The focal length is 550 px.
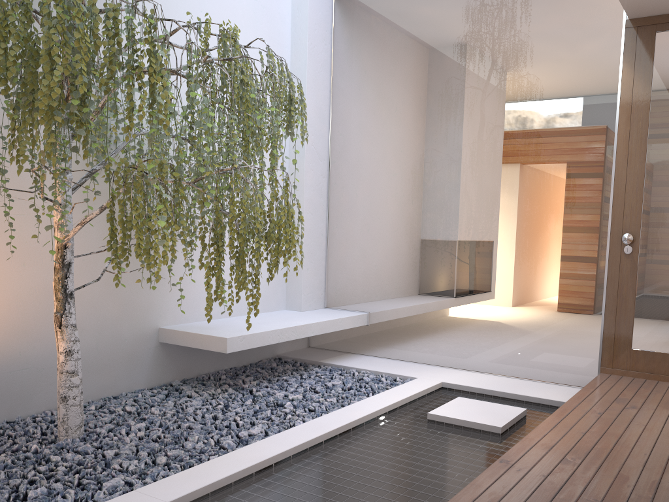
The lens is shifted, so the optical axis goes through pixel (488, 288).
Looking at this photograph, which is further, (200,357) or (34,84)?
(200,357)

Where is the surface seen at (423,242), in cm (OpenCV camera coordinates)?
(-56, -38, 458)

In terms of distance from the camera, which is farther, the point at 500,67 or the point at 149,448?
the point at 500,67

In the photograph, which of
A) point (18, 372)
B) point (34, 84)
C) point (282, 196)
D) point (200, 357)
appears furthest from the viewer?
point (200, 357)

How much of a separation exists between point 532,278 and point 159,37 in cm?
276

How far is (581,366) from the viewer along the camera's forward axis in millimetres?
4053

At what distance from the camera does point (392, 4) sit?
456 centimetres

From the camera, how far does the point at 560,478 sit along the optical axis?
2.20 m

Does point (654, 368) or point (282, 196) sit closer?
point (282, 196)

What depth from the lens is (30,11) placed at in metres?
1.88

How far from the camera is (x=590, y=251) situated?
3972 millimetres

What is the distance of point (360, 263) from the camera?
16.0ft

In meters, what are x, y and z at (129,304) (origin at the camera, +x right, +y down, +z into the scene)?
(-2.38, 0.11, 3.64)

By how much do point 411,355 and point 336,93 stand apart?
7.95 feet

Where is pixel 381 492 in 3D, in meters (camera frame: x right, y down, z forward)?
(-0.46, 0.90, 2.43)

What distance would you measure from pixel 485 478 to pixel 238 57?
231cm

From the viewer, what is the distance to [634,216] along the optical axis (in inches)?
150

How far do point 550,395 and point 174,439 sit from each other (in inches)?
90.7

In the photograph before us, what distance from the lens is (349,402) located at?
3.66m

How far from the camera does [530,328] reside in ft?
13.8

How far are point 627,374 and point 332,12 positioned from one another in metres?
3.99

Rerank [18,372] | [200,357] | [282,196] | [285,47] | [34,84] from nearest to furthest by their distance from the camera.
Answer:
[34,84], [282,196], [18,372], [200,357], [285,47]

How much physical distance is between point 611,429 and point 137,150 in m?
3.28
